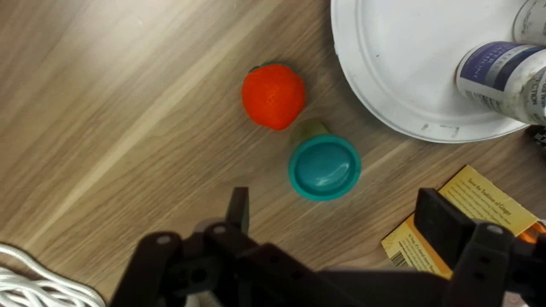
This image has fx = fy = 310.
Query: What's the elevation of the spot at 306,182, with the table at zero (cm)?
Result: It's 5.1cm up.
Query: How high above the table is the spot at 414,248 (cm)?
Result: Its height is 3.5cm.
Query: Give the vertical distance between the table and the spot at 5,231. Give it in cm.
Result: It's 0.0cm up.
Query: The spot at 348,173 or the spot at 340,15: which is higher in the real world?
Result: It's the spot at 348,173.
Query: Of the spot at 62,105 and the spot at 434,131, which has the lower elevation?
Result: It's the spot at 62,105.
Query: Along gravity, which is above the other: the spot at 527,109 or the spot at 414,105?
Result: It's the spot at 527,109.
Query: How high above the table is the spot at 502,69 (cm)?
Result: It's 4.7cm up.
